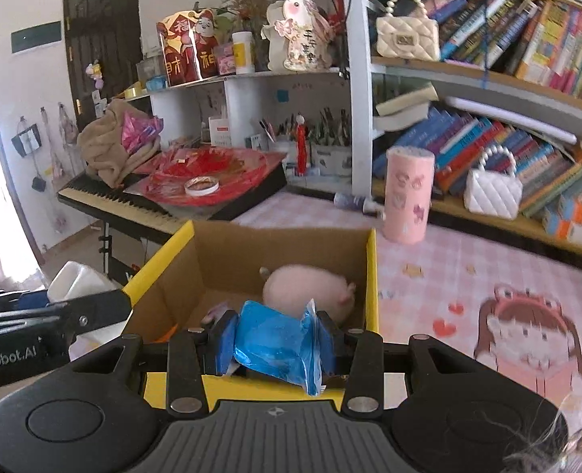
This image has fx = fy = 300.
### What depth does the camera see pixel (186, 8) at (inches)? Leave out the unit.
35.8

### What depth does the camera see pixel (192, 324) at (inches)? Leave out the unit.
14.9

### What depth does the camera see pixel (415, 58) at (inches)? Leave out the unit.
18.2

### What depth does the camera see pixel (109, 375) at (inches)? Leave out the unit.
2.3

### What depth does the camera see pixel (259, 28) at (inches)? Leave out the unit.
27.4

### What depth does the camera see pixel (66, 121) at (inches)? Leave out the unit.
70.8

